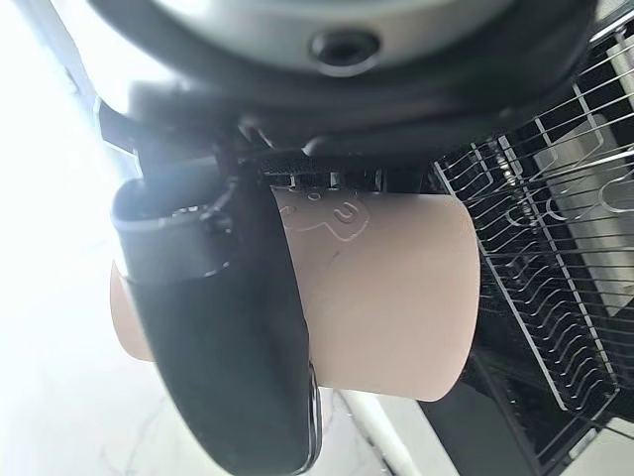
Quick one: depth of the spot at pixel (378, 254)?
around 8.9cm
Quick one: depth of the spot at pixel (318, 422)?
around 8.8cm
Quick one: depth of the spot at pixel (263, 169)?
around 6.1cm
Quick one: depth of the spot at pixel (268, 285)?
around 6.3cm
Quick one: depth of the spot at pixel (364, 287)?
around 8.6cm
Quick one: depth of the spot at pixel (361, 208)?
around 9.6cm
